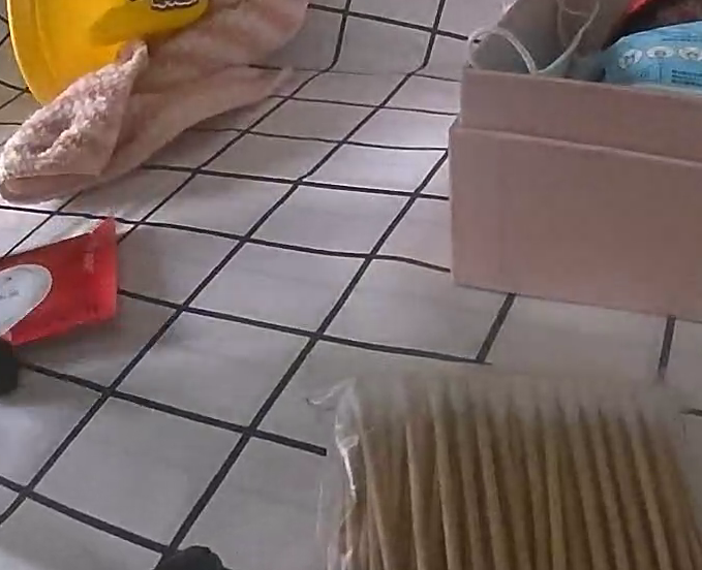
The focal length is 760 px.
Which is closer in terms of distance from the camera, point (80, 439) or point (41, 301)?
point (80, 439)

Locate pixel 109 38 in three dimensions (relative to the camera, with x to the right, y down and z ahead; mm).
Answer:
(-121, -122, 351)

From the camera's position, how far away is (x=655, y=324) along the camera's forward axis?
0.207 m

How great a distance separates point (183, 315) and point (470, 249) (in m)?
0.088

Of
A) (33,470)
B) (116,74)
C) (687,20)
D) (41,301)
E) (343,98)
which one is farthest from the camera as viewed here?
(343,98)

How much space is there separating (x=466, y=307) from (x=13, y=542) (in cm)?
14.1

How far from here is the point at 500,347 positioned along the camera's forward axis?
8.06 inches

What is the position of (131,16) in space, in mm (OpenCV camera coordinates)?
(-109, -132, 348)

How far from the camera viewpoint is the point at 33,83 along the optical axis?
352 mm

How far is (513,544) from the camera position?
11.9 centimetres

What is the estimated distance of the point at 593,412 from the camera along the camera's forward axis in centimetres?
14.3

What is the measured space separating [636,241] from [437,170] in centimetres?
10.2

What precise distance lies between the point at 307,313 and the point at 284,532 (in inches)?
3.05

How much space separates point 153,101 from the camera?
0.313 meters

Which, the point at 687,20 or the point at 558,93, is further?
the point at 687,20

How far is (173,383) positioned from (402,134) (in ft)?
0.536

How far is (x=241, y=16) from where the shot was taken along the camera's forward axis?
360 mm

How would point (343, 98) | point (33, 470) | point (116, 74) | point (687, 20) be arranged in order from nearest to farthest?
point (33, 470)
point (687, 20)
point (116, 74)
point (343, 98)

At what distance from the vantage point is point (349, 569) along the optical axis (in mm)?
121

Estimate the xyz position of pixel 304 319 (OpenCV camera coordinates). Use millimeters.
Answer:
(-14, 10, 222)

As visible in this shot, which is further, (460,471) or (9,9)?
(9,9)

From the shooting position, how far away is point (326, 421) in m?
0.188

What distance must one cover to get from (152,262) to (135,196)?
5.4 cm
